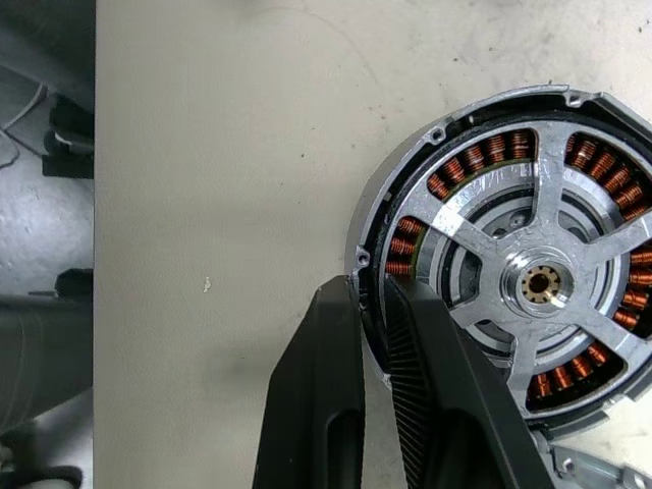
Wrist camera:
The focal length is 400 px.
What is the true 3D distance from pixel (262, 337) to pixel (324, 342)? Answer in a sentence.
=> The 3D distance between pixel (262, 337) and pixel (324, 342) comes to 5.4 centimeters.
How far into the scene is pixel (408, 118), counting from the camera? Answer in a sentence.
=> From the lens, pixel (408, 118) is about 12.8 centimeters away.
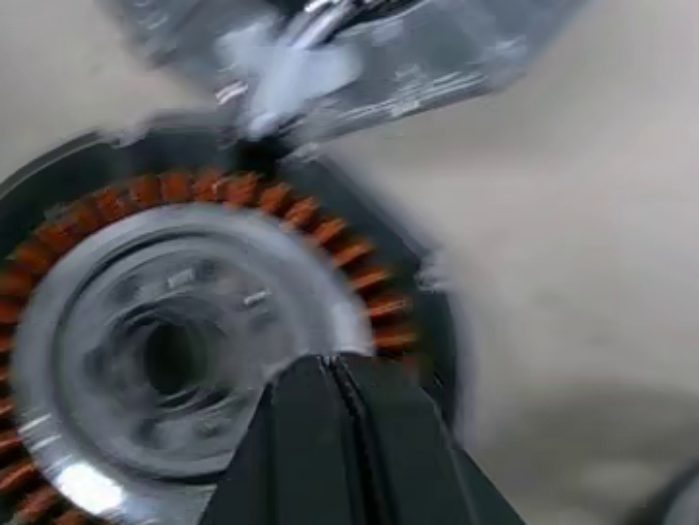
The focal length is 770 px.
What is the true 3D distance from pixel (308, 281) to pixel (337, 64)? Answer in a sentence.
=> The 3D distance between pixel (308, 281) and pixel (337, 64) comes to 3.9 centimeters.
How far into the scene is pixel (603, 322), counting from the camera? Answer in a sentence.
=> From the lens, pixel (603, 322) is about 17.1 centimeters away.
